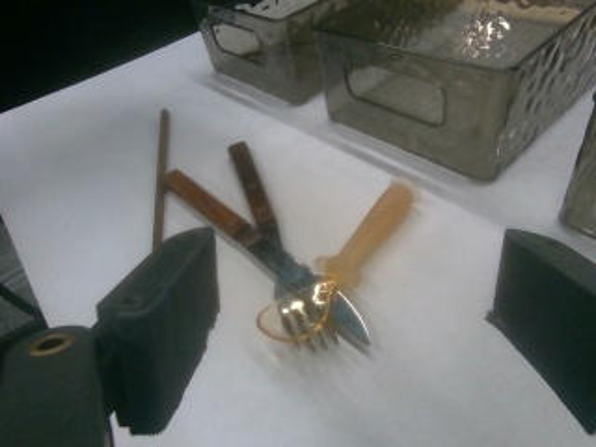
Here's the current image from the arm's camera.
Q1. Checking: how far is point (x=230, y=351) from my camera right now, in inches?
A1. 8.1

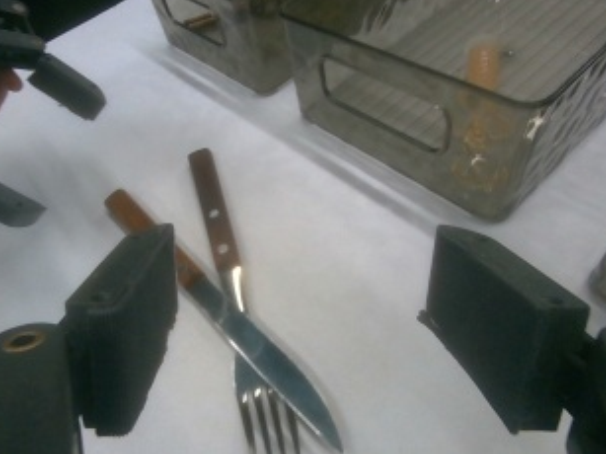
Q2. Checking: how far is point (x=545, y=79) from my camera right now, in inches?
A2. 11.2

